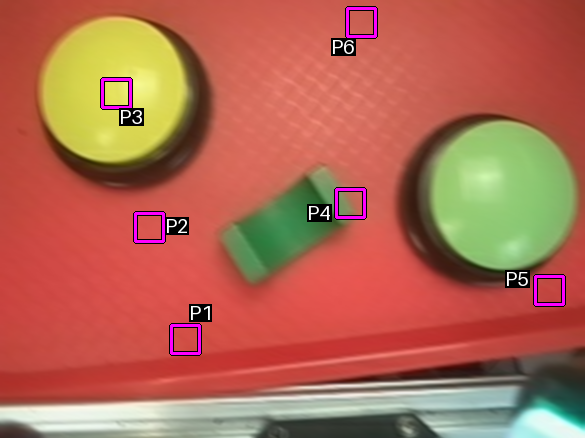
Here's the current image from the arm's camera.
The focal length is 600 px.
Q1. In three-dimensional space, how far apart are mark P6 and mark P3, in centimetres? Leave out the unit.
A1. 13.4

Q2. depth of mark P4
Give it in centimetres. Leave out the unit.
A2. 31.1

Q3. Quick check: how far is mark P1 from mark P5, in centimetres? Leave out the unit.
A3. 19.0

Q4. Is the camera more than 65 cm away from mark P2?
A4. No

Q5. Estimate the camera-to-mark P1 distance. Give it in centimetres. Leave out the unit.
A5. 30.1

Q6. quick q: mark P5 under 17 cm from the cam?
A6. No

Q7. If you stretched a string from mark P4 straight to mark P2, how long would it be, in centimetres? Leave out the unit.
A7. 10.4

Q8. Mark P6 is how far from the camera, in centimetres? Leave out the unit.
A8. 32.3

